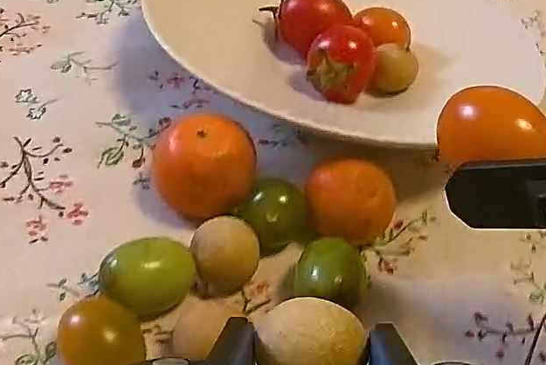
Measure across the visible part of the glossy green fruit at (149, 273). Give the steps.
Physical size ~ 3.0 cm
Endpoints: (113, 250), (185, 296)
Apparent size = sqrt((185 - 113)**2 + (296 - 250)**2) = 85 px
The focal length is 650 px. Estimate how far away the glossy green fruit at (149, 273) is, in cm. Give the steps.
Depth = focal length * physical size / apparent size = 650 * 3.0 / 85 = 22.9 cm
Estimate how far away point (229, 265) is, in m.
0.235
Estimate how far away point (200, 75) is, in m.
0.260
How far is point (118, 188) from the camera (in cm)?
27.0
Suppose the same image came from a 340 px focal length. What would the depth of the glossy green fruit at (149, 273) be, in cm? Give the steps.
Depth = focal length * physical size / apparent size = 340 * 3.0 / 85 = 12.0 cm
